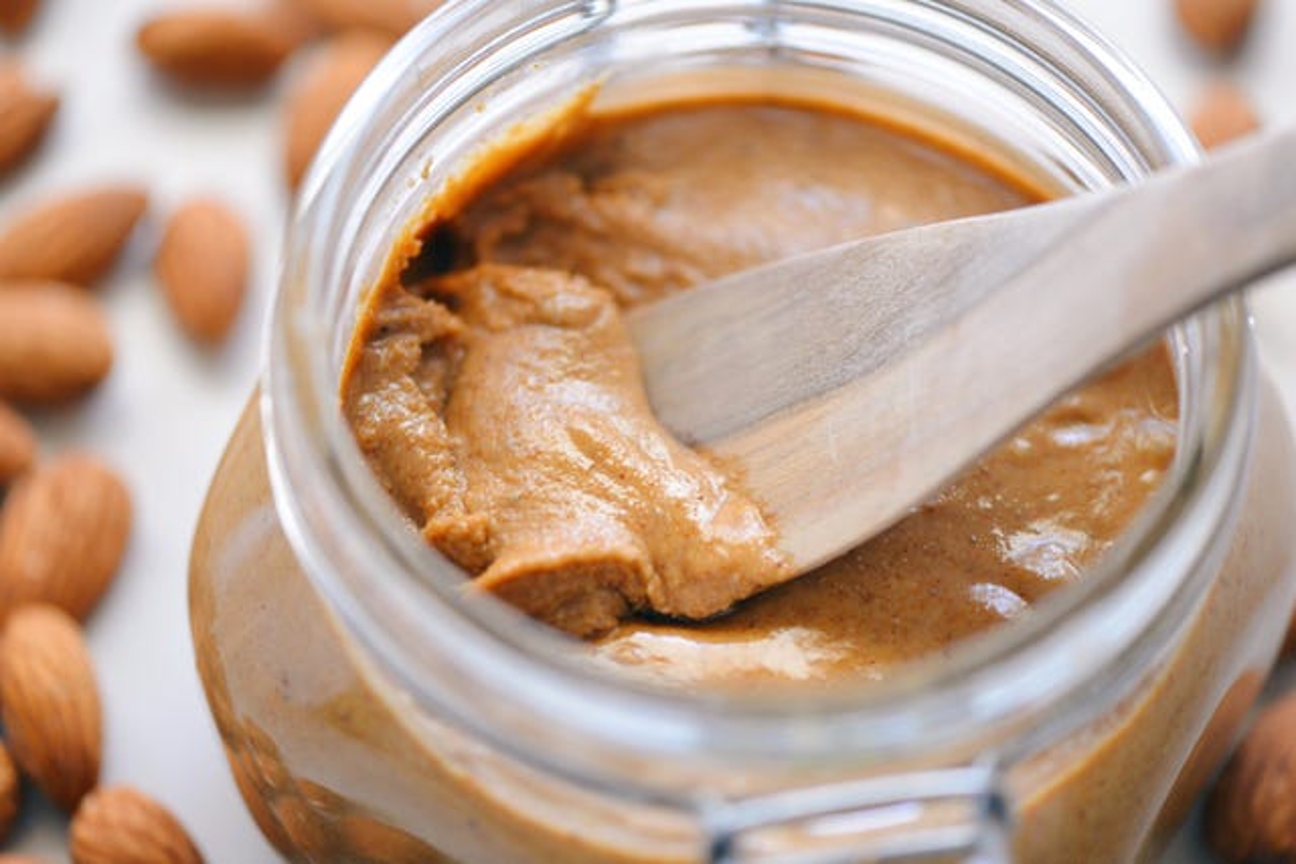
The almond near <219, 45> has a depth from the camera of 15.9 inches.
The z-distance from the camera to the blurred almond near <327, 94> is 15.6 inches.
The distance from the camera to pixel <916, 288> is 12.0 inches.
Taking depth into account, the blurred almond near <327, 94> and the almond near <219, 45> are 0.7 inches apart.
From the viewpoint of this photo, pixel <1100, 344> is 11.3 inches away.
